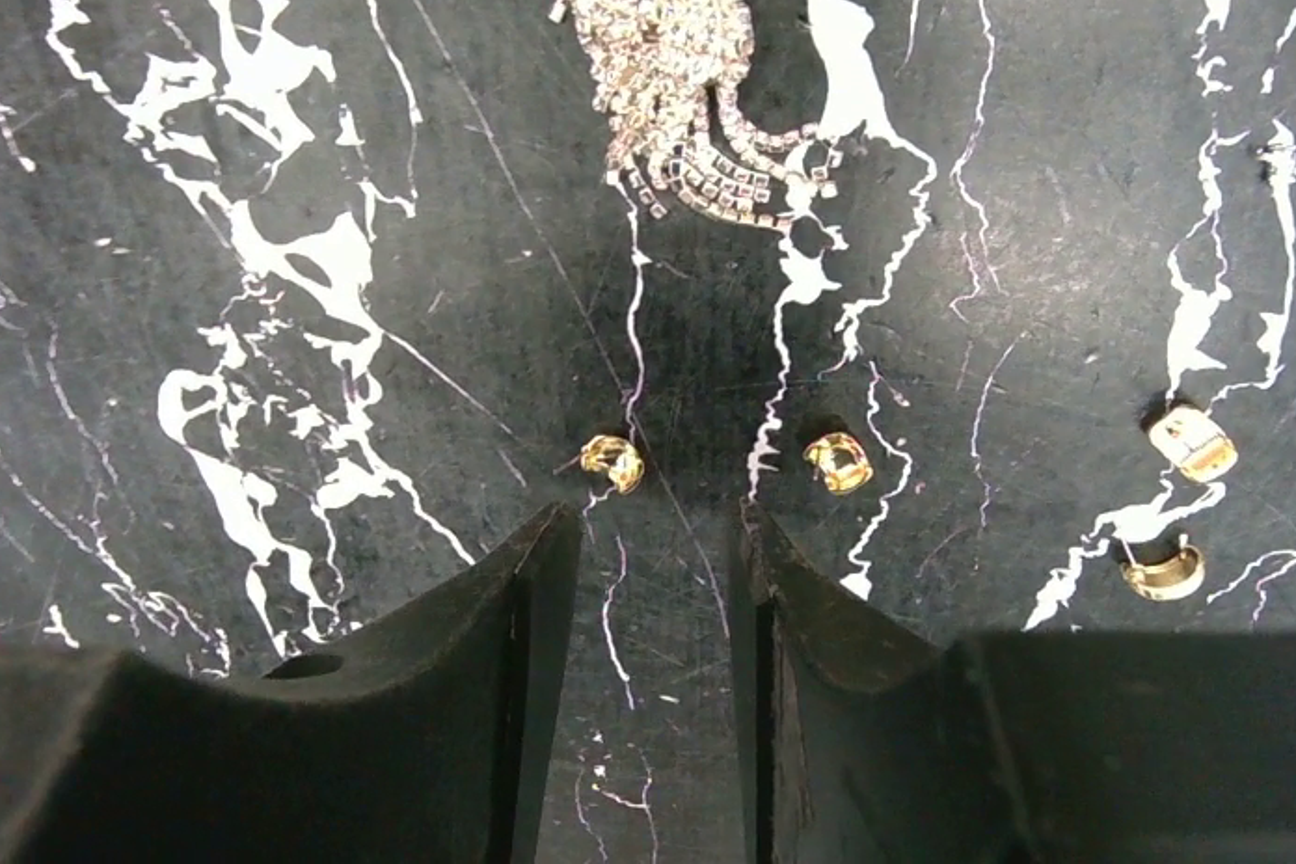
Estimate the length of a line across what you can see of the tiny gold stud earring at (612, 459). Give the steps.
True size ≈ 1.3 cm
Edges: (587, 443), (642, 479)
Size in the image = √((642 − 587)² + (479 − 443)²) = 66 px
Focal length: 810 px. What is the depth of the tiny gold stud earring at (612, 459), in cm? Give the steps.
Depth = focal length × true size ÷ size in the image = 810 × 1.3 ÷ 66 = 16.0 cm
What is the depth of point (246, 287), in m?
0.158
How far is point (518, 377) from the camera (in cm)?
15.9
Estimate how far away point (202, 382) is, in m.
0.171
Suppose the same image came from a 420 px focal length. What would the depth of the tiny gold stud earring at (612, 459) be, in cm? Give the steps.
Depth = focal length × true size ÷ size in the image = 420 × 1.3 ÷ 66 = 8.3 cm
